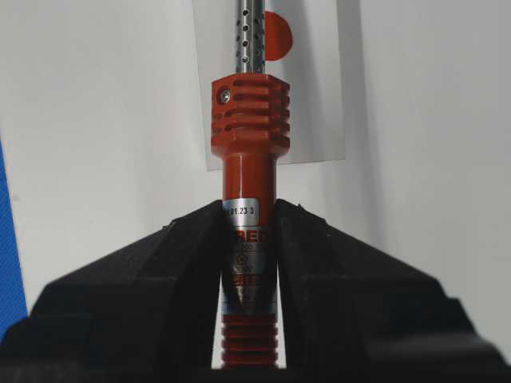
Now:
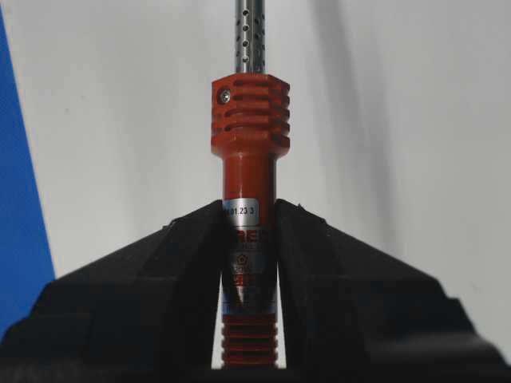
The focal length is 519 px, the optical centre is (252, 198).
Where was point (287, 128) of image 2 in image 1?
on the gripper
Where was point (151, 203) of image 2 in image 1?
out of view
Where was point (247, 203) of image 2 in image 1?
moved
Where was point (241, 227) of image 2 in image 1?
moved
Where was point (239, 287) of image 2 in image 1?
moved
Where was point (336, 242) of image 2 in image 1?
on the gripper
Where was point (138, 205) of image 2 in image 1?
out of view
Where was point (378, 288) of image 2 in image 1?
on the gripper
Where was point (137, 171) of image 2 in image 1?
hidden
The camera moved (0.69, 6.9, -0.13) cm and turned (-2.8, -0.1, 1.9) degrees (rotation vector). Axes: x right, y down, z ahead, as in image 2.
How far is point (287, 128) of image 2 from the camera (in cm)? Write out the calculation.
Same point in image 1: it moves with the camera, so can't triangulate
Depth by eye ≈ 15.6 cm
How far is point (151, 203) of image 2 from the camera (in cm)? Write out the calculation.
Same point in image 1: out of view, so can't triangulate
Depth by eye ≈ 23.0 cm
